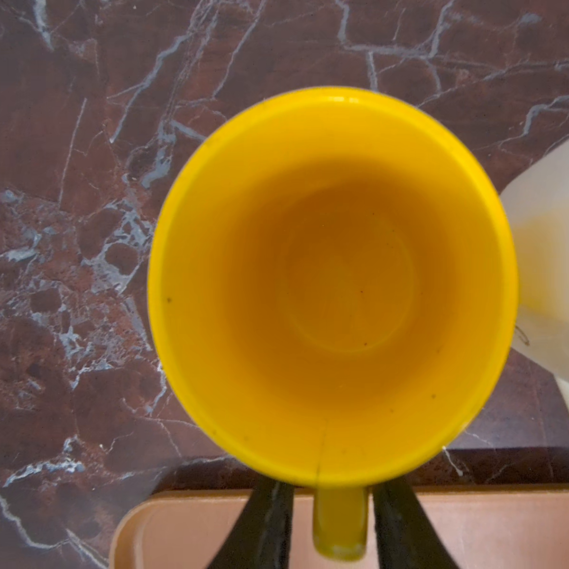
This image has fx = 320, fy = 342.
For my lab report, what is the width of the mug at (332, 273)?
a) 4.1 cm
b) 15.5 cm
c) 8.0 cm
c
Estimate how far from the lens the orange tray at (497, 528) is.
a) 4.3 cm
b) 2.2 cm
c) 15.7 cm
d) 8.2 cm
c
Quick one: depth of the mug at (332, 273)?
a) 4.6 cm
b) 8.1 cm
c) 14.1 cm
c
